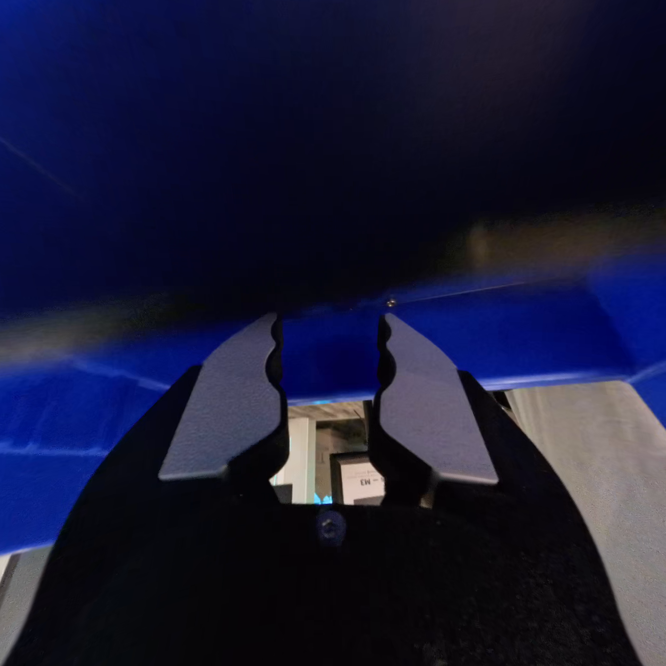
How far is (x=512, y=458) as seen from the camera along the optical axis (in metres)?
0.066

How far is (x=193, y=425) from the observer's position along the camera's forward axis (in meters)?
0.072

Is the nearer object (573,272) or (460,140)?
(460,140)

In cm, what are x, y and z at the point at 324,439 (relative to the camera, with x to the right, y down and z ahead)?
(-11.9, 155.3, 406.8)

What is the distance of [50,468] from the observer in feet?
0.272

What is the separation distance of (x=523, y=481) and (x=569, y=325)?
0.101 m

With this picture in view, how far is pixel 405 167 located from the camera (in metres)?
0.084

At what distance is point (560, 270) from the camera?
0.130 meters

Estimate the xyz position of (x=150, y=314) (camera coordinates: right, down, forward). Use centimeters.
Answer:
(-8.6, -0.9, 13.1)

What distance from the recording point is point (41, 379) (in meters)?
0.084

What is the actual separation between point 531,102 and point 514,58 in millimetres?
13

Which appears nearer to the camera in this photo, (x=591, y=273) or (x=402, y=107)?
(x=402, y=107)

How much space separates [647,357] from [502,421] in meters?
0.087

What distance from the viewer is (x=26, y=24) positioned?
2.17 inches

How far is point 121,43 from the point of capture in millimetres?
58

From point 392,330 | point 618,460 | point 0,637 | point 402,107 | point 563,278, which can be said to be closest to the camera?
point 402,107

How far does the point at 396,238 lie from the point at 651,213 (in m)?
0.087
